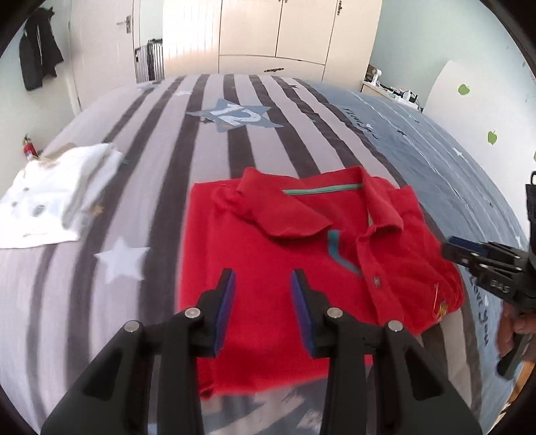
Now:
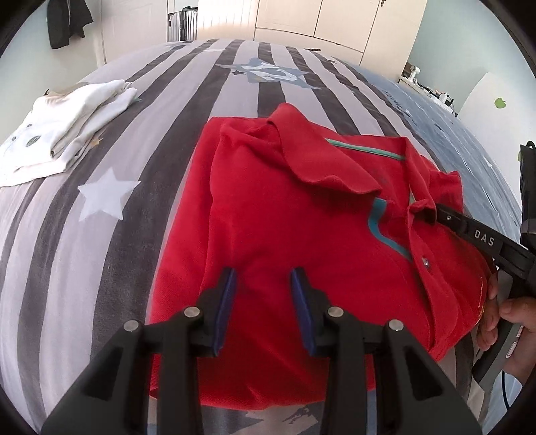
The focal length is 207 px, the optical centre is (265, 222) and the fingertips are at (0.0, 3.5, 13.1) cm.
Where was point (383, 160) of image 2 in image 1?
[339, 195]
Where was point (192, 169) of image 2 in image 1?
[188, 233]
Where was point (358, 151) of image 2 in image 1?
[315, 194]
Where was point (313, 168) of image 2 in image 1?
[275, 223]
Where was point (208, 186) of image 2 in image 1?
[202, 247]
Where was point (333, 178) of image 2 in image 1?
[289, 230]
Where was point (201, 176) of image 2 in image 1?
[195, 238]
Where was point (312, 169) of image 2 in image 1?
[274, 225]
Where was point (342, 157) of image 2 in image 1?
[298, 207]
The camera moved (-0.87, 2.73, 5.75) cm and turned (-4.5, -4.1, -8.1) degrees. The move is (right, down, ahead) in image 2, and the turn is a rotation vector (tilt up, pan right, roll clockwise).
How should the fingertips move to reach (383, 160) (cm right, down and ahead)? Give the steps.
Match in image 1: (339, 195)
Lens distortion: too large to triangulate
Depth by eye ≈ 19.0 cm
Right of the camera ≈ 12.7 cm
Down from the camera ≈ -6.7 cm
Offset = (right, down, depth) − fingertips = (12.7, -6.7, 19.0) − (0.0, 3.5, 13.1) = (12.7, -10.2, 5.9) cm
Would closing now pinch that exact spot? no
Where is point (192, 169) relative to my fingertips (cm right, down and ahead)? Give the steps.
Match in image 1: (188, 233)
Lens distortion: too large to triangulate
Depth by eye ≈ 14.9 cm
Right of the camera ≈ -5.6 cm
Down from the camera ≈ -4.1 cm
Offset = (right, down, depth) − fingertips = (-5.6, -4.1, 14.9) − (0.0, 3.5, 13.1) = (-5.6, -7.6, 1.8) cm
Would closing now pinch that exact spot? no
